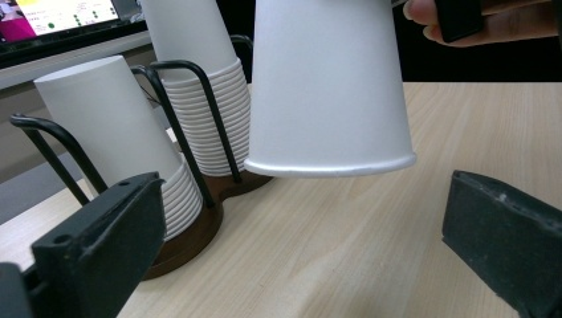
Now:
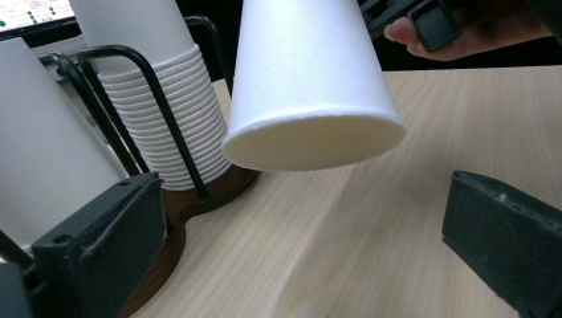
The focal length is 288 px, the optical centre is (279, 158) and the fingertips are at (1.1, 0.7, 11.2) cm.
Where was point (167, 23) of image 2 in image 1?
[218, 41]
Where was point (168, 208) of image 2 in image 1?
[210, 189]
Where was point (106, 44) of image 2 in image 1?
[174, 59]
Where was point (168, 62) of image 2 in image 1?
[218, 73]
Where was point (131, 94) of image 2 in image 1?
[188, 97]
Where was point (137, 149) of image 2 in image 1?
[186, 140]
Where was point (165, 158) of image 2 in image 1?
[209, 149]
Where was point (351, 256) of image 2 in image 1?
[356, 230]
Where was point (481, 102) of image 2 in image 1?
[482, 113]
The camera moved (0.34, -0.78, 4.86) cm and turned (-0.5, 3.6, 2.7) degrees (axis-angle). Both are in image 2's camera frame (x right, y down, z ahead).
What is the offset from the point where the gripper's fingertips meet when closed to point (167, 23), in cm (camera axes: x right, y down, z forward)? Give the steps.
In image 1: (218, 41)
Lens distortion: small
Without the rotation = (218, 41) rotated by (0.5, -3.6, -2.7) degrees = (193, 40)
Disparity in x = 193 - 167 = 26 px
Pixels from centre = 193 - 279 = -86 px
Depth = (focal length * move right - pixels from centre * move ahead) / disparity = (288 * 0.34 - (-86) * 4.86) / 26 = (97.92 - (-417.96)) / 26 = 515.88 / 26 = 19.8 cm
Right of the camera ≈ -7.8 cm
Down from the camera ≈ -9.4 cm
Offset = (right, down, depth) - fingertips = (-7.8, -9.4, 19.8) - (1.1, 0.7, 11.2) = (-8.9, -10.1, 8.6) cm
Between the fingers? no
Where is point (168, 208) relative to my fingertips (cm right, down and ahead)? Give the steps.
In image 1: (210, 189)
Lens distortion: small
Without the rotation = (210, 189) rotated by (0.5, -3.6, -2.7) degrees = (192, 191)
Disparity in x = 192 - 168 = 24 px
Pixels from centre = 192 - 279 = -87 px
Depth = (focal length * move right - pixels from centre * move ahead) / disparity = (288 * 0.34 - (-87) * 4.86) / 24 = (97.92 - (-422.82)) / 24 = 520.74 / 24 = 21.7 cm
Right of the camera = (x - centre x) * depth / focal length = (168 - 279) * 21.7 / 288 = -8.4 cm
Down from the camera = (y - centre y) * depth / focal length = (208 - 158) * 21.7 / 288 = 3.8 cm
Offset = (right, down, depth) - fingertips = (-8.4, 3.8, 21.7) - (1.1, 0.7, 11.2) = (-9.5, 3.1, 10.5) cm
Between the fingers? no
